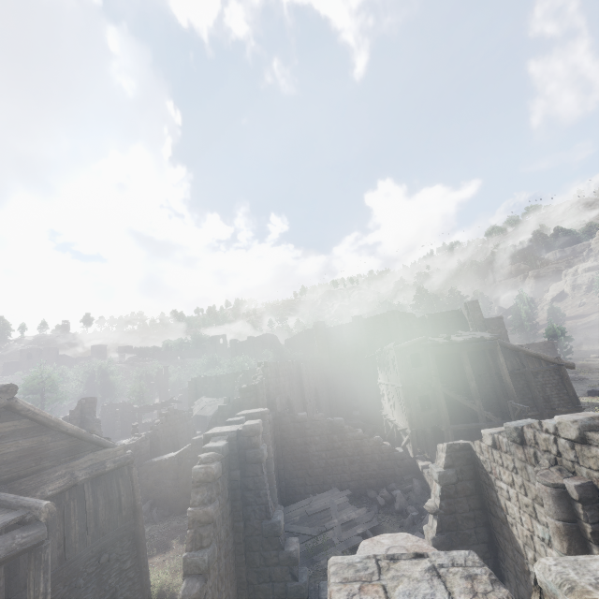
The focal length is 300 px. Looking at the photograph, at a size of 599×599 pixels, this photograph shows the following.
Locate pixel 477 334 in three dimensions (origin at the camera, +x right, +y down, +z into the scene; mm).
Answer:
(12827, 2525, 21547)

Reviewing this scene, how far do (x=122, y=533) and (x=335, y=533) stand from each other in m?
9.42

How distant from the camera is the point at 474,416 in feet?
70.3

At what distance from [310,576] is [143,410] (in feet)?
123

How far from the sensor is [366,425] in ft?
108

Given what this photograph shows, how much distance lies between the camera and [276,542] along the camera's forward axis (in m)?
10.6

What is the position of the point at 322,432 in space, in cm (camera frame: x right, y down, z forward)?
(152, 884, 1986)

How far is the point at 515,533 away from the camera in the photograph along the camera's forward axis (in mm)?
8719

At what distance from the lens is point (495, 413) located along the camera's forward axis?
2152cm

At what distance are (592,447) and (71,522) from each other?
14.6 meters

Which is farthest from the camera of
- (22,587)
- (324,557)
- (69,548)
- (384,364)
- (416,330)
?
(416,330)

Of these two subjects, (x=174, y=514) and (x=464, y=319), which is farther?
(x=464, y=319)

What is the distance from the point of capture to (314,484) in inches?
755

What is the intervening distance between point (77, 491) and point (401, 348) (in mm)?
18772

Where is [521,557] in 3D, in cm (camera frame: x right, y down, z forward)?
(635, 737, 856)

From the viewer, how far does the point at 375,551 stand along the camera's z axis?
2.73 metres

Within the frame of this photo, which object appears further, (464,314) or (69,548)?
(464,314)

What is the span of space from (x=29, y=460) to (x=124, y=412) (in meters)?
38.9

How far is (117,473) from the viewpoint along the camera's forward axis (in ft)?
39.0

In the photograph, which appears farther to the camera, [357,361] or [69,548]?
[357,361]

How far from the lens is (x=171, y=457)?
20.3 m

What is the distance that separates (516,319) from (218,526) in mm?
75582

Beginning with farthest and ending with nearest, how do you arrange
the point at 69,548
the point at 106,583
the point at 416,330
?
the point at 416,330 → the point at 106,583 → the point at 69,548
